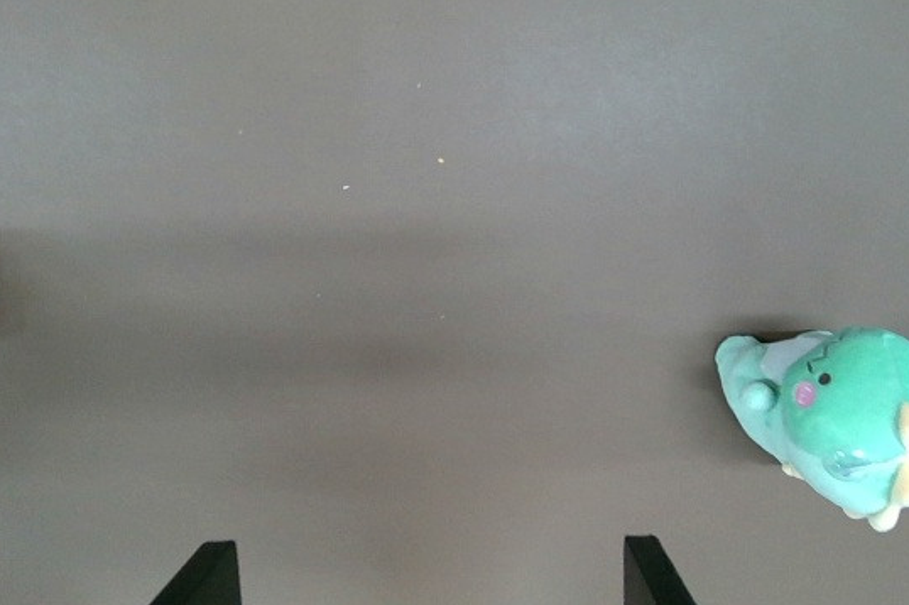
Q1. Is the plush less than 500 mm from where the fingers end? Format: JSON
A1. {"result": true}

